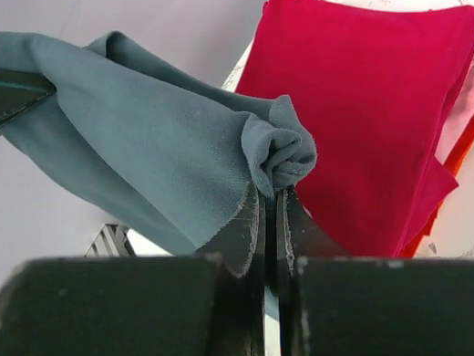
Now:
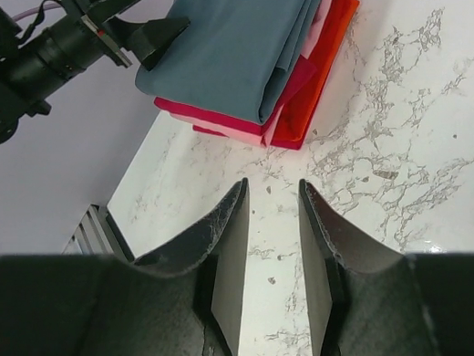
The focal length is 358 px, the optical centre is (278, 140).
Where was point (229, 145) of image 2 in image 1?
hidden
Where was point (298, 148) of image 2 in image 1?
hidden
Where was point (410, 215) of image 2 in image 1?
out of view
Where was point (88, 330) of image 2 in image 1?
on the gripper
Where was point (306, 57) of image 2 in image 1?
[443, 160]
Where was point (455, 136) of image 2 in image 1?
out of view
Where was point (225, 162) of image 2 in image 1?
hidden
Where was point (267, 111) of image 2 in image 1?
hidden
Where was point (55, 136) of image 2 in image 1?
hidden
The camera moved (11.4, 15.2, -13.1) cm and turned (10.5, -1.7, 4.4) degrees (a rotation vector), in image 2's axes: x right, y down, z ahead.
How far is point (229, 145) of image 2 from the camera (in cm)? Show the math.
Same point in image 1: hidden, so can't triangulate
Estimated depth: about 51.6 cm
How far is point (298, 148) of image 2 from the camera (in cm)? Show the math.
Same point in image 1: hidden, so can't triangulate
Estimated depth: about 42.7 cm
